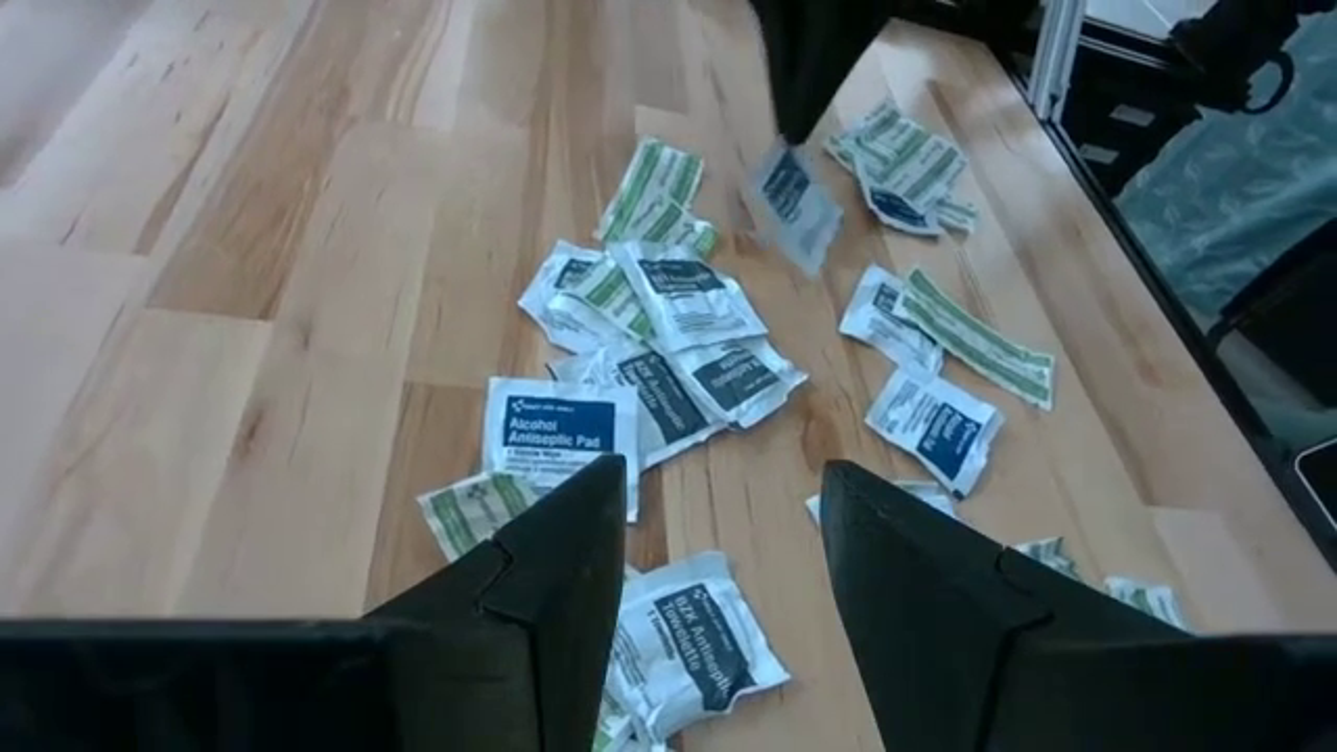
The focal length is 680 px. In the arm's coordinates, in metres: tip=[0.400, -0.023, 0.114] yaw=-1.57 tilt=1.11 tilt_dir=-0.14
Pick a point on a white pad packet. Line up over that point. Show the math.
White pad packet: pixel (554, 425)
Where the gripper would land: (606, 704)
Gap right in the image ≈ -0.026 m
Gap up in the image ≈ 0.085 m
Image right, in the arm's axes = (cos(yaw), sin(yaw)) = (cos(-1.57), sin(-1.57)) = (0.001, -1.000)
Image up, in the arm's axes = (-sin(yaw), cos(yaw)) = (1.000, 0.001)
Move = gap right × image right + gap up × image up = -0.026 × (0.001, -1.000) + 0.085 × (1.000, 0.001) = (0.085, 0.026) m
Target = tip + move = (0.400, -0.023) + (0.085, 0.026) = (0.485, 0.003) m
Distance to move = √(0.085² + 0.026²) = 0.089 m
Already lined up (within 0.02 m)? 0.089 ≥ 0.02, so no
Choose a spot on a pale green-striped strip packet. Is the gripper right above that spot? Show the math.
Pale green-striped strip packet: pixel (1014, 366)
Where the gripper would land: (606, 704)
Gap right in the image ≈ 0.184 m
Gap up in the image ≈ 0.162 m
Image right, in the arm's axes = (cos(yaw), sin(yaw)) = (cos(-1.57), sin(-1.57)) = (0.001, -1.000)
Image up, in the arm's axes = (-sin(yaw), cos(yaw)) = (1.000, 0.001)
Move = gap right × image right + gap up × image up = 0.184 × (0.001, -1.000) + 0.162 × (1.000, 0.001) = (0.162, -0.184) m
Target = tip + move = (0.400, -0.023) + (0.162, -0.184) = (0.562, -0.207) m
Distance to move = √(0.162² + (-0.184)²) = 0.245 m
Lined up (within 0.02 m)? 0.245 ≥ 0.02, so no
